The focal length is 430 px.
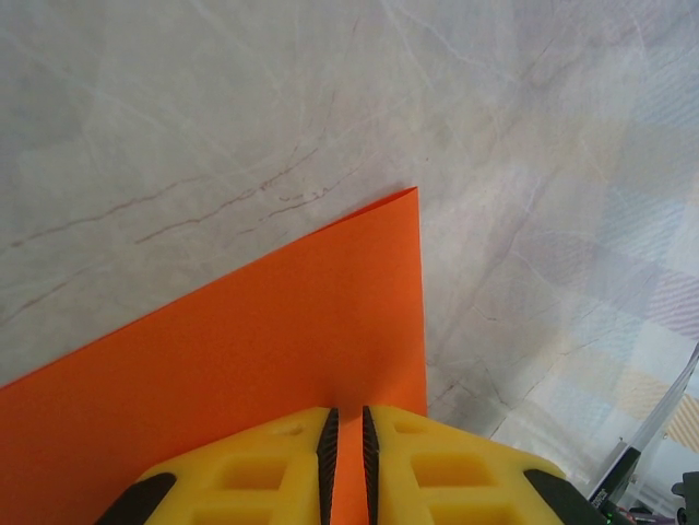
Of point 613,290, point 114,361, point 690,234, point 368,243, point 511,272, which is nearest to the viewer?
point 114,361

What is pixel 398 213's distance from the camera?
0.266 ft

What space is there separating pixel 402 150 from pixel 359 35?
0.83 inches

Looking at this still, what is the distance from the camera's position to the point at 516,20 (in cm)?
8.5

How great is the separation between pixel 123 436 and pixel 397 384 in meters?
0.059

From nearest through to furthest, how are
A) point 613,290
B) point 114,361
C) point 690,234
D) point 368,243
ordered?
1. point 114,361
2. point 368,243
3. point 613,290
4. point 690,234

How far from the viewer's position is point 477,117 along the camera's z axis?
0.288ft

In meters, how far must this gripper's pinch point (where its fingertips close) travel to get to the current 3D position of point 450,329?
0.038

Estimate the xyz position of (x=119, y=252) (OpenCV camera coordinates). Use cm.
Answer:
(-2.8, -0.1, 5.3)

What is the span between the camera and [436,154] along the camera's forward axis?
8.4cm

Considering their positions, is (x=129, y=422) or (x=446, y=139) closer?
(x=129, y=422)

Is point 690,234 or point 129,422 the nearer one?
point 129,422

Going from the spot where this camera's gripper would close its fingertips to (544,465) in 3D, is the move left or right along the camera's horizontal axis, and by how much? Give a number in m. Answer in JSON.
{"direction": "right", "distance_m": 0.029}

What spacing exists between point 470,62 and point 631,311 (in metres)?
0.215

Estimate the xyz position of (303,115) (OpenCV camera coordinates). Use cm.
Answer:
(-0.6, -2.2, 6.2)

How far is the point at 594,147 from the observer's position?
0.422 ft

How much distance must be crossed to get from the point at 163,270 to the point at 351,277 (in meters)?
0.034

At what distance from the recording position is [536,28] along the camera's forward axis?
9.0 cm

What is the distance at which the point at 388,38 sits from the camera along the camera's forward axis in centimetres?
6.7

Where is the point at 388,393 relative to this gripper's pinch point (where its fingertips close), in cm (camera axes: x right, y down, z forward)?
(1.0, -0.5, 0.7)

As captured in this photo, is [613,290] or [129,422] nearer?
[129,422]

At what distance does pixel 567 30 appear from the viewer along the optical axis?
97 millimetres

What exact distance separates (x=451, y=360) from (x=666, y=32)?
0.122m

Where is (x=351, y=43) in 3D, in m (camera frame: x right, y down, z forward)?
(0.001, -0.033, 0.063)

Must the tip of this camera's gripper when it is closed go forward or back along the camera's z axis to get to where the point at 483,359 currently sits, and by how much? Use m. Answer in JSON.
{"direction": "forward", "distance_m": 0.039}

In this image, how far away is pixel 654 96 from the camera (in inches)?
5.70

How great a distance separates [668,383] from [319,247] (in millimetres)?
534
